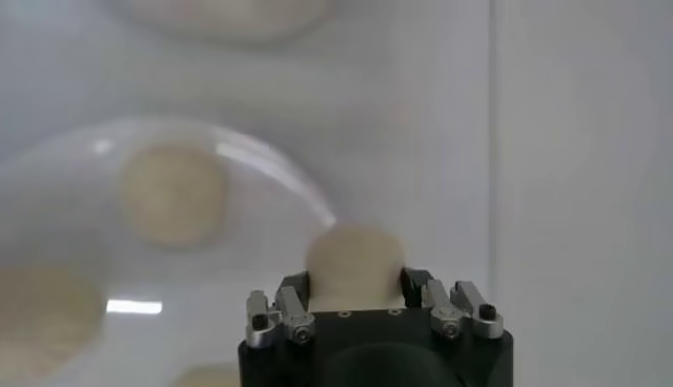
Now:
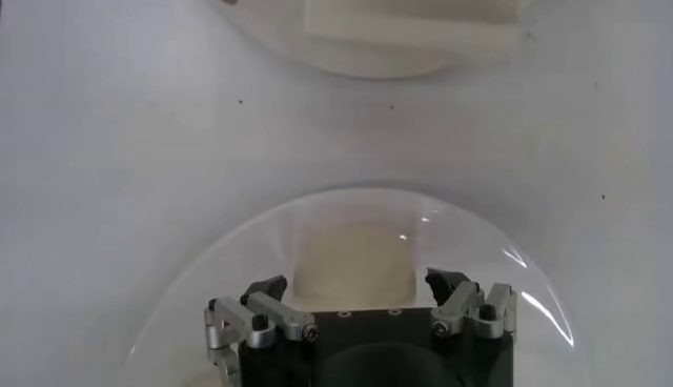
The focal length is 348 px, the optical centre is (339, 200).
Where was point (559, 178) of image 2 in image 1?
[369, 108]
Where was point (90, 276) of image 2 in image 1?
out of view
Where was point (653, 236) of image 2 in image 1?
[437, 162]
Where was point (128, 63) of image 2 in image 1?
out of view
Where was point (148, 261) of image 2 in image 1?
out of view
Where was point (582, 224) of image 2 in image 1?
[384, 146]
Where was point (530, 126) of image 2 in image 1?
[347, 65]
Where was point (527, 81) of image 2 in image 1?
[347, 28]
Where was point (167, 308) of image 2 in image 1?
out of view
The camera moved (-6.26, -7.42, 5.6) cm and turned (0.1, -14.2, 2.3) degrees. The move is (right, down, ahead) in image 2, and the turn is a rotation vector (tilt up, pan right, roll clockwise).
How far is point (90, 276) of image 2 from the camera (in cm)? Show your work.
In image 1: out of view, so can't triangulate
Estimated depth ~ 21.2 cm
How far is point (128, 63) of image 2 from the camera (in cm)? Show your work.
In image 1: out of view, so can't triangulate
Estimated depth ~ 22.5 cm
